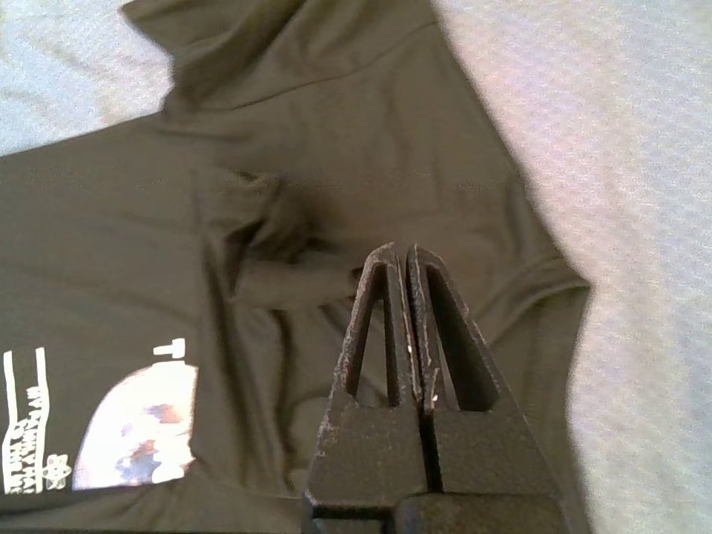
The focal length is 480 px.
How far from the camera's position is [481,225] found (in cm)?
27.4

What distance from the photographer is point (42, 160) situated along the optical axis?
1.149ft

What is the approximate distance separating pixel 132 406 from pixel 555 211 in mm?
284

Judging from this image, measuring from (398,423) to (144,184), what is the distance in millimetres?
303

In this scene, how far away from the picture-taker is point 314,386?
0.281m

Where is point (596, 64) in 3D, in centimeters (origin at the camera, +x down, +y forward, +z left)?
(-11.7, 27.3, -13.9)

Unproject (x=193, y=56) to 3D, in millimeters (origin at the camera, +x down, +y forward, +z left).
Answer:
(-136, 308, 106)

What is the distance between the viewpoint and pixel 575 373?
25.4 centimetres

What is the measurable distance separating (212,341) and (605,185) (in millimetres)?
246

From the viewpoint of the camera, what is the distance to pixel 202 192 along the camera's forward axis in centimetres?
28.2

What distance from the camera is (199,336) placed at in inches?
11.60

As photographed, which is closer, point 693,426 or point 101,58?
point 693,426

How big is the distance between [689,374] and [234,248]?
0.248 metres

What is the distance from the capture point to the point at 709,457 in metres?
0.237

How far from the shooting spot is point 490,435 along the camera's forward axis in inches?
3.01

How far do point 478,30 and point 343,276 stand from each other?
174 mm

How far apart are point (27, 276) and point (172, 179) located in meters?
0.130

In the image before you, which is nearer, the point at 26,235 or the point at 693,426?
the point at 693,426

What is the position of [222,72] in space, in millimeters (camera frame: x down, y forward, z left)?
(-129, 316, 89)

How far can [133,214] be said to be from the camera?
32.7 centimetres
